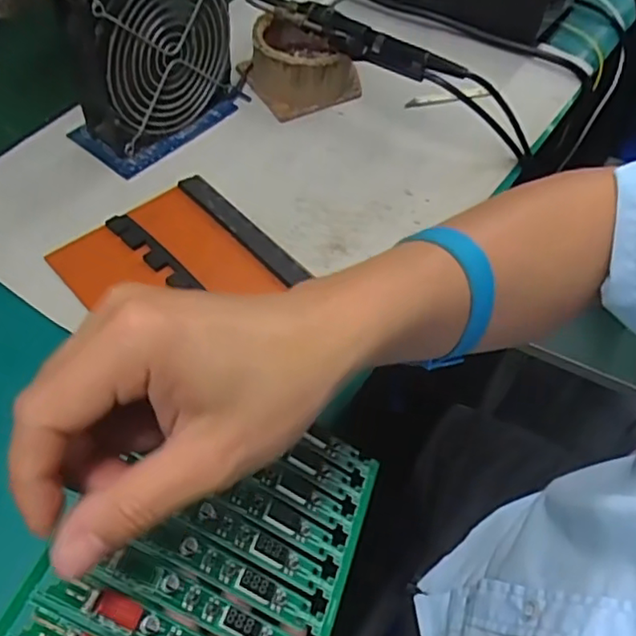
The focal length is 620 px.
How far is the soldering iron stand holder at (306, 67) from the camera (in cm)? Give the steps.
Endpoints: (251, 32), (361, 94)
Actual span ≈ 10.6 cm
Span in the image = √((361 - 251)² + (94 - 32)²) = 126 px
Distance from the camera = focal length · actual span / span in the image = 620 · 10.6 / 126 = 52.2 cm
